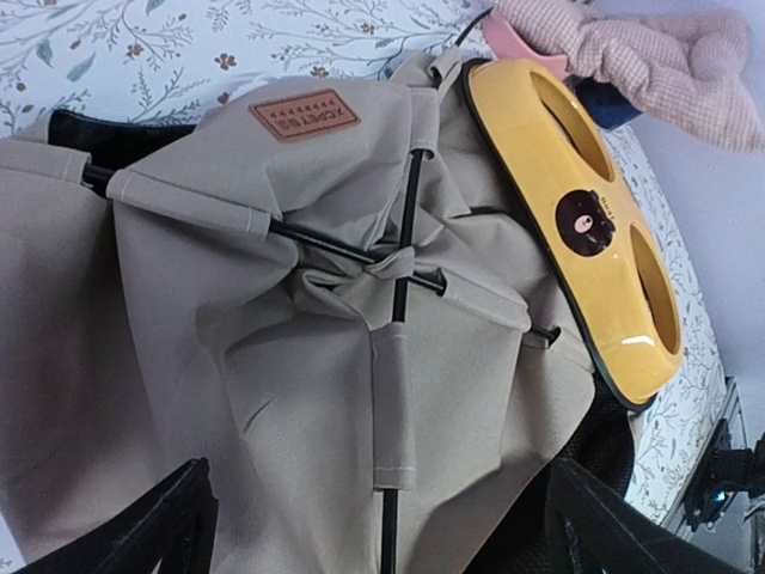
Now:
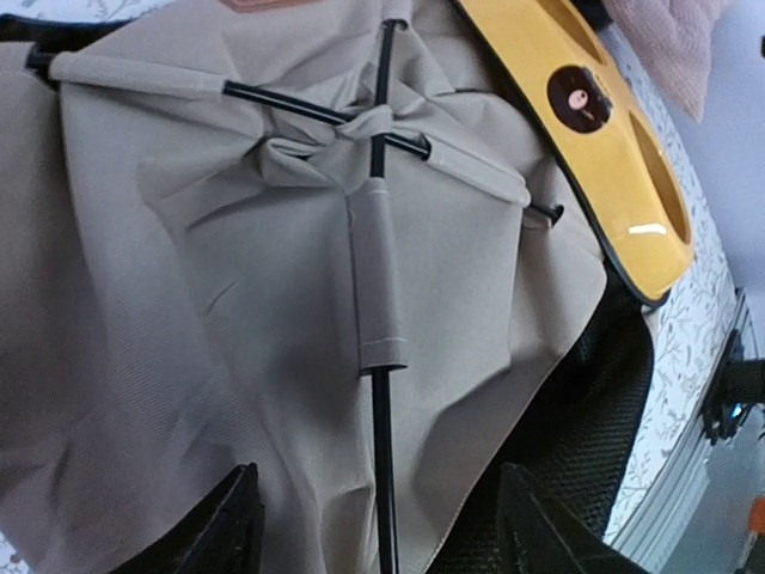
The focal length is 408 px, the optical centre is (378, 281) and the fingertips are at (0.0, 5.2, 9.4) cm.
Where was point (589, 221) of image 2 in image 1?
[583, 337]
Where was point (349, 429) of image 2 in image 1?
[360, 530]
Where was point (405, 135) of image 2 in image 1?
[425, 271]
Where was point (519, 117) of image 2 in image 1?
[527, 238]
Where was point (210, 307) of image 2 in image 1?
[248, 424]
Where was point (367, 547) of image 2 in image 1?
out of view
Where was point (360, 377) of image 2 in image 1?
[373, 492]
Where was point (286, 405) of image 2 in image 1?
[309, 514]
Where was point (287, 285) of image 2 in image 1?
[314, 408]
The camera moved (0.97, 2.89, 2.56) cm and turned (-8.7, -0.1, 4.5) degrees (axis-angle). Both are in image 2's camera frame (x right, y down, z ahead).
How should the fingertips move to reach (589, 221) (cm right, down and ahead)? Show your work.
Same point in image 1: (583, 337)
Lens distortion: too large to triangulate
Depth by eye ≈ 25.2 cm
Right of the camera ≈ 14.5 cm
Down from the camera ≈ -4.1 cm
Offset = (right, down, depth) - fingertips = (14.5, -4.1, 25.2) - (0.0, 5.2, 9.4) = (14.5, -9.3, 15.8) cm
Between the fingers? no
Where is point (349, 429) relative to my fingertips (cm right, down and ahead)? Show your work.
Same point in image 1: (360, 530)
Lens distortion: significant, but it mostly cancels in the depth
Without the rotation = (360, 530) rotated by (8.7, 0.1, -4.5) degrees = (378, 452)
Disparity in x = 378 - 349 = 29 px
Pixels from centre = 378 - 378 = 0 px
Depth = (focal length · move right - pixels from centre · move ahead) / disparity = (408 · 0.97 - 0 · 2.56) / 29 = (395.76 - 0) / 29 = 395.76 / 29 = 13.6 cm
Right of the camera ≈ -1.0 cm
Down from the camera ≈ 5.2 cm
Offset = (right, down, depth) - fingertips = (-1.0, 5.2, 13.6) - (0.0, 5.2, 9.4) = (-1.0, 0.0, 4.2) cm
Between the fingers? no
